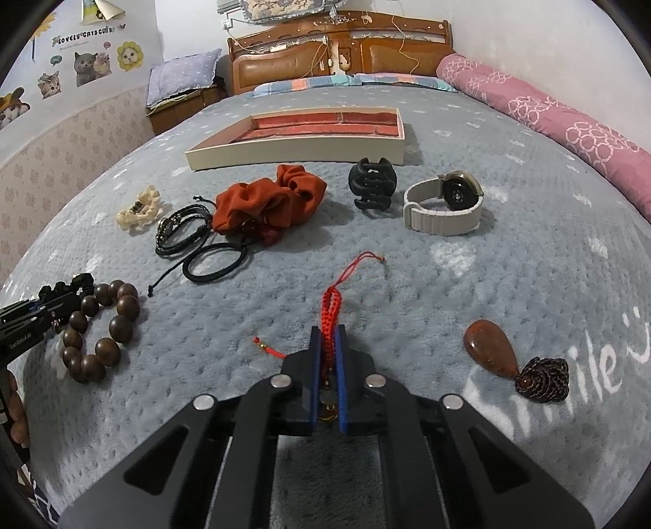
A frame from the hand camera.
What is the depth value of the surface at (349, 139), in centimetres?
27.4
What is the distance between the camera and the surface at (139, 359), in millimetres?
119
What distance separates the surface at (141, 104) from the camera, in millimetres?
1318
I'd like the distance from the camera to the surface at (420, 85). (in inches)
45.0
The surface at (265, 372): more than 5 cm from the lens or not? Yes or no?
yes
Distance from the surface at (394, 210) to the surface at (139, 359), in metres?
0.230
